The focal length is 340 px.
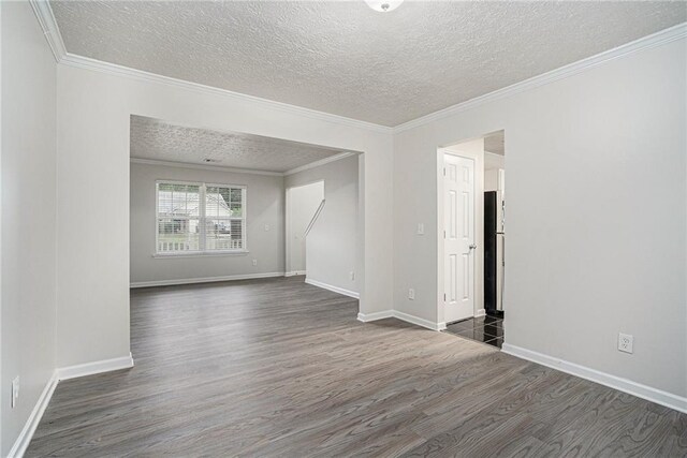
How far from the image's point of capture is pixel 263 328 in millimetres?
3826

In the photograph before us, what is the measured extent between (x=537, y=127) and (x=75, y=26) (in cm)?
348

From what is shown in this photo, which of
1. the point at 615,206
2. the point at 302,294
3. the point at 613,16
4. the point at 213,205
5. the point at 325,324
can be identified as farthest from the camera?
the point at 213,205

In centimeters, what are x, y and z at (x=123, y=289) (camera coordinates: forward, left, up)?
(274, 179, -49)

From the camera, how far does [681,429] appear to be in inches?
76.1

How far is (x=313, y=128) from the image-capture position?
3734 millimetres

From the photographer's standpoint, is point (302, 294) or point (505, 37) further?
point (302, 294)

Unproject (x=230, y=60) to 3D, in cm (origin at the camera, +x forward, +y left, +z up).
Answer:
(256, 86, 128)

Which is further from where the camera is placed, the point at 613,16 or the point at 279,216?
the point at 279,216

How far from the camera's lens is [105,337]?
2.67m

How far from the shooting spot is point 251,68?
2.68 meters

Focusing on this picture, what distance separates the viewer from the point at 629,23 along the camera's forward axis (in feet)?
6.83

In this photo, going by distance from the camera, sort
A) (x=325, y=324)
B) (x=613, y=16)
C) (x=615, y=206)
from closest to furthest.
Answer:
(x=613, y=16)
(x=615, y=206)
(x=325, y=324)

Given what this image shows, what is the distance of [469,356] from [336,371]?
1224 millimetres

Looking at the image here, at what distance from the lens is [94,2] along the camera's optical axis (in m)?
1.92

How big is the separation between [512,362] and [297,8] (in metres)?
3.12

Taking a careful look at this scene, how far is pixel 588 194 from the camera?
2.57 metres

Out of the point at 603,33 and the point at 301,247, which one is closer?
the point at 603,33

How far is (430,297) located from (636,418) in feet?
6.56

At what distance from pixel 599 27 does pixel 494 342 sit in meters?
2.72

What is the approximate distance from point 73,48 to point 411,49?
2.41m

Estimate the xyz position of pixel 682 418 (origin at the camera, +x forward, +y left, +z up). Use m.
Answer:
(2.04, -2.05, -1.15)

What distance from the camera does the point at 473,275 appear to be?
429 cm
